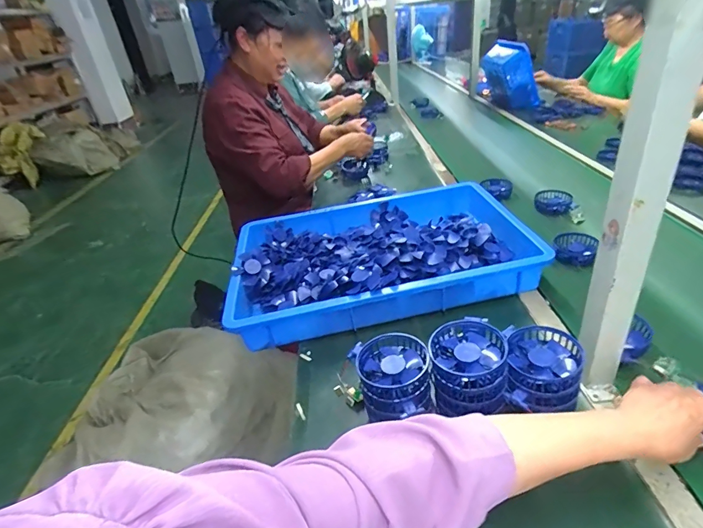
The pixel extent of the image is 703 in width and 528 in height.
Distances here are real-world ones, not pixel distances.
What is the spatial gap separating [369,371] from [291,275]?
0.996 ft

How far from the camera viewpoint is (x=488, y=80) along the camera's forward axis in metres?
1.88

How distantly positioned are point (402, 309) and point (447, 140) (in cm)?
114.7

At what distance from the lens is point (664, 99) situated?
333 millimetres

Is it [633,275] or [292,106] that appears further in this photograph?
[292,106]

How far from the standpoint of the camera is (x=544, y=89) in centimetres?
179.3

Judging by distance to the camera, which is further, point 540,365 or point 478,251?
point 478,251

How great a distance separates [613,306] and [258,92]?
1056 millimetres

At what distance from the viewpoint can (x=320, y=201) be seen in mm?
1279

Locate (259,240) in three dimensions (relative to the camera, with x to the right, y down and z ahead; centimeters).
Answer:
(-19.5, -5.1, 87.5)

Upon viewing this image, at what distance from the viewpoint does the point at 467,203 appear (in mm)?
906

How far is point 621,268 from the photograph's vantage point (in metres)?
0.42

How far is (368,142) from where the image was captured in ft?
3.96

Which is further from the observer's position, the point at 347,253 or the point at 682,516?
the point at 347,253

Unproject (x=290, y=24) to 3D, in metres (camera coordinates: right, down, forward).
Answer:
(-0.141, -0.559, 0.947)

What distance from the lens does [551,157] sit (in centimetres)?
120.8

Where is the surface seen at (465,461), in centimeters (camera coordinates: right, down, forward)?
(9.7, 16.5, 33.2)

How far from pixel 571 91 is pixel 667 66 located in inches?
58.25

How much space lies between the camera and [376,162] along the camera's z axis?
4.398ft

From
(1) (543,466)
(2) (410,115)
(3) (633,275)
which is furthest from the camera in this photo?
(2) (410,115)

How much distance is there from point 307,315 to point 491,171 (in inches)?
40.69

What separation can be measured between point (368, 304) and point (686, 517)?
45.2 cm

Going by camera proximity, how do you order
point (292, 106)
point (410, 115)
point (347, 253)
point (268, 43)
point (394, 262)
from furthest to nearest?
1. point (410, 115)
2. point (292, 106)
3. point (268, 43)
4. point (347, 253)
5. point (394, 262)
